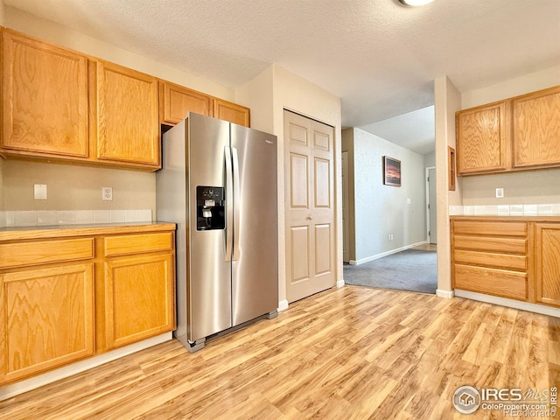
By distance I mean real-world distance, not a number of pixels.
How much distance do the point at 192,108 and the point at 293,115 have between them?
1117mm

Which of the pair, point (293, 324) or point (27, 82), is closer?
point (27, 82)

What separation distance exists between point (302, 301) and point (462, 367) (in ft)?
5.15

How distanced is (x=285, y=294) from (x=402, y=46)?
8.95 feet

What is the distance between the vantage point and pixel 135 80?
211 centimetres

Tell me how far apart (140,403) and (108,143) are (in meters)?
1.79

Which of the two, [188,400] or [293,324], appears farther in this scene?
[293,324]

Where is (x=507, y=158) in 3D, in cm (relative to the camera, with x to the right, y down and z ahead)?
(260, -58, 288)

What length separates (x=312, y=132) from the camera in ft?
10.3

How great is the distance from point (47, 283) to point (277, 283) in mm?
1737

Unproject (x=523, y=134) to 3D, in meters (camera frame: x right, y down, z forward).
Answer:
(2.68, -0.83, 2.78)

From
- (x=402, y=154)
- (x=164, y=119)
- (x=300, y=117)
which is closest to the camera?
(x=164, y=119)

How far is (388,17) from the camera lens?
2.01 meters

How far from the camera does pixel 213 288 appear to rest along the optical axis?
2.02 metres

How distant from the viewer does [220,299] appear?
2.06 metres

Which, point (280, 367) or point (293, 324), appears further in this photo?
point (293, 324)

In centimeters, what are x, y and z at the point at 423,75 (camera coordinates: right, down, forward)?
(168, -157, 296)

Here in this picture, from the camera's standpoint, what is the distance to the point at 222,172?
208cm

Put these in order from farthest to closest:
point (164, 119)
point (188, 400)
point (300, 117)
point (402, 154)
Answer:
point (402, 154) > point (300, 117) > point (164, 119) > point (188, 400)

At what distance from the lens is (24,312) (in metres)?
1.48

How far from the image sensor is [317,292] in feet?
10.3

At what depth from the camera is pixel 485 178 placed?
128 inches

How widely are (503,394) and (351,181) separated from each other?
378 centimetres
